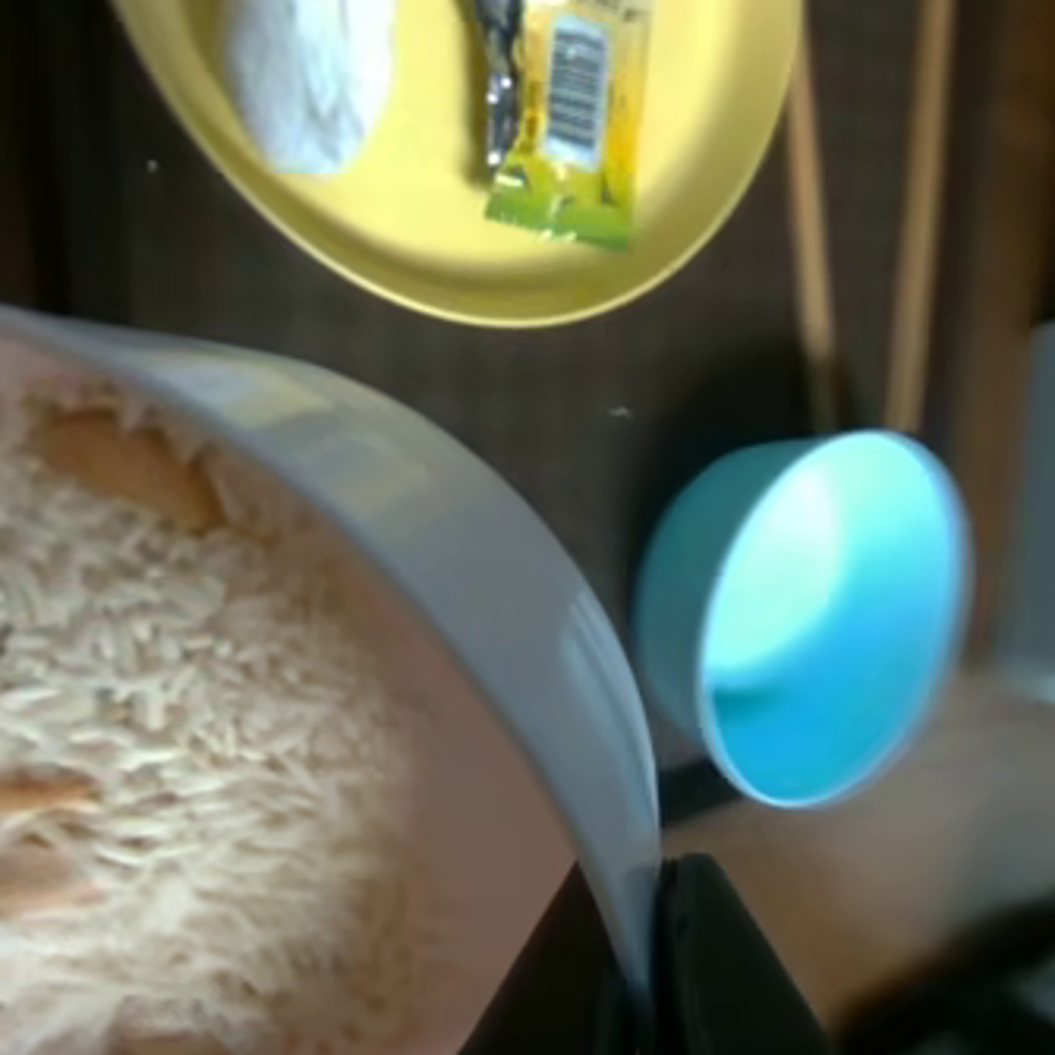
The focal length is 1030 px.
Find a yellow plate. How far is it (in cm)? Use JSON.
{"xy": [392, 225], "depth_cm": 24.8}
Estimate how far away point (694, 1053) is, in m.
0.06
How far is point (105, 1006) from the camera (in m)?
0.12
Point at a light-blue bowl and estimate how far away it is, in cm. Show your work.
Location: (804, 571)
Opposite edges: (801, 442), (801, 804)
Size in the image = 804 − 442 = 362 px
Real size ≈ 11.9 cm
Depth = focal length × real size ÷ size in the image = 1030 × 11.9 ÷ 362 = 33.9 cm
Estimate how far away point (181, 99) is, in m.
0.20
